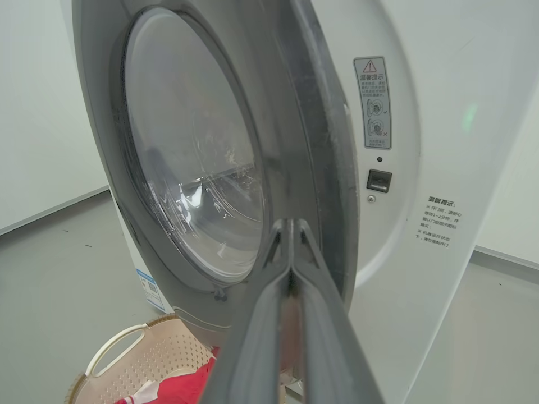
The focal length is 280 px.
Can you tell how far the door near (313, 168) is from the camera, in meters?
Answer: It's about 0.128 meters away.
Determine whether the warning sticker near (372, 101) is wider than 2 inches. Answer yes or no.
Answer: No.
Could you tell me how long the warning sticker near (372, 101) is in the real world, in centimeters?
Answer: Around 7.7 centimeters, longest side.
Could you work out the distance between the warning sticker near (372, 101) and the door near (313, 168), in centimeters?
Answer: roughly 15.5 centimeters
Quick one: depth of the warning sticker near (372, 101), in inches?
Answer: Estimated at 9.6 inches.
